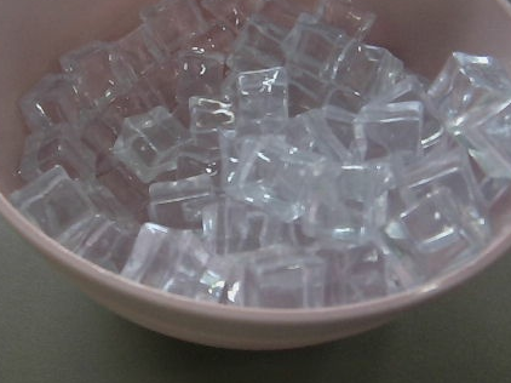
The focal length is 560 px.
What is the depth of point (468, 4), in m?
0.224
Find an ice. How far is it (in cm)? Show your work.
Position in the image: (151, 137)
Edge pixels: (128, 167), (174, 119)
Apparent span = sqrt((174 - 128)**2 + (167 - 119)**2) = 66 px
True span ~ 2.9 cm
Depth = focal length * true span / apparent span = 560 * 2.9 / 66 = 24.6 cm
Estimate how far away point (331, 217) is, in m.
0.176
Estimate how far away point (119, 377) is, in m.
0.214
